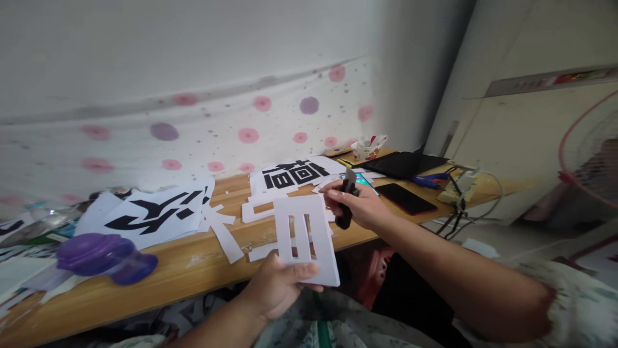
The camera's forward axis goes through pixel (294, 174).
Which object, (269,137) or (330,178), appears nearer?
(330,178)

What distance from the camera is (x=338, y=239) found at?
35.2cm

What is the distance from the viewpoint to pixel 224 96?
55.3 cm

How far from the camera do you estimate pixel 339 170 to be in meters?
0.620

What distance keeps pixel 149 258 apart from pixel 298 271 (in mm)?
389

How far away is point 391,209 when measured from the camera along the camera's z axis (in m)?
0.405

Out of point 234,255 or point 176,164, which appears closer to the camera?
point 234,255

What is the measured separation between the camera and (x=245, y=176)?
75.4cm

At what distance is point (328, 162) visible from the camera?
28.01 inches

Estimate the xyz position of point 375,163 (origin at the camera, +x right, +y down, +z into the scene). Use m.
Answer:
(0.379, -0.068, 0.716)

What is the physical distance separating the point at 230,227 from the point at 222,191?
0.269 metres

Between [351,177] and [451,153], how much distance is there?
2.906ft

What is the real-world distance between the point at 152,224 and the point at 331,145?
2.830ft

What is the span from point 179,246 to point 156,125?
21.56 inches

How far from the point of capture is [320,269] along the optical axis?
189 millimetres

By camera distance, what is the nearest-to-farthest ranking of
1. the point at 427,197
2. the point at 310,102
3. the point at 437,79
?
the point at 427,197
the point at 310,102
the point at 437,79

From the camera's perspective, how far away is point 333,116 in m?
0.738

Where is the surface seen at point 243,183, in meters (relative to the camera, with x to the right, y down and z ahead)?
(-0.231, 0.055, 0.687)

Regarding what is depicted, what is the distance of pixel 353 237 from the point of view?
34.7 centimetres

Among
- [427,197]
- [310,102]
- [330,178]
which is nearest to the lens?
[427,197]

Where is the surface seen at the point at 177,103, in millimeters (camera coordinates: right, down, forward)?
(-400, -321, 520)

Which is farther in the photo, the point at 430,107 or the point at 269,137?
the point at 430,107

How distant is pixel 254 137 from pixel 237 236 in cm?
52.9
